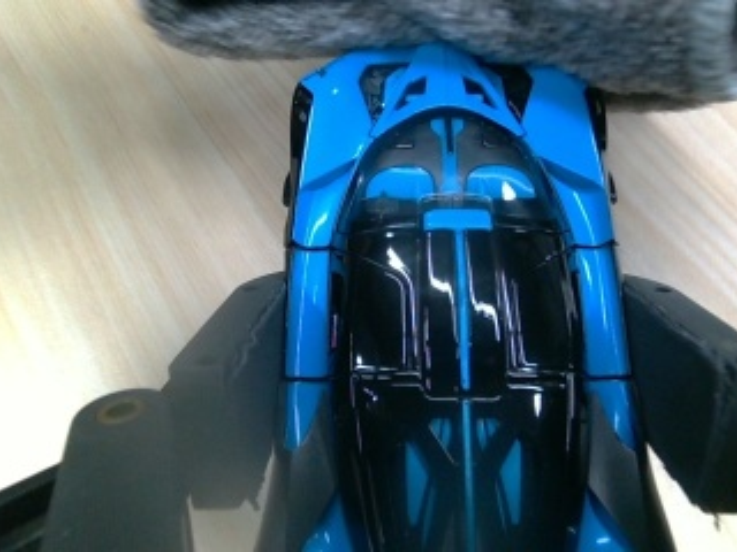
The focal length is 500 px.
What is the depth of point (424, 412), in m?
0.075
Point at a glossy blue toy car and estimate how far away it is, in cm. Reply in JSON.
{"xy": [457, 385], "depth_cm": 7.5}
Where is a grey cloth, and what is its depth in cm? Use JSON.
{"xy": [675, 54], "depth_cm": 9.5}
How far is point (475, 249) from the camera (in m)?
0.079
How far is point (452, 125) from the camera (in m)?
0.091
